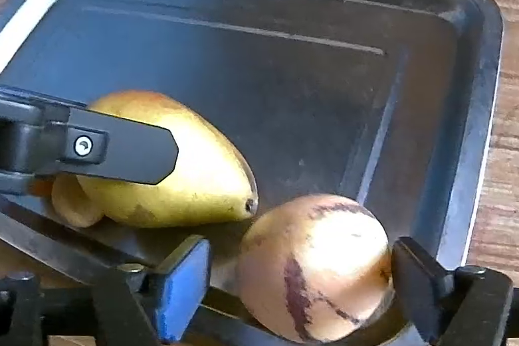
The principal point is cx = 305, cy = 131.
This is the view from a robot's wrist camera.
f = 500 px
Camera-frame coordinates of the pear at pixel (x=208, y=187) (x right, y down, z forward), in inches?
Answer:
(-1.3, 0.8, 7.0)
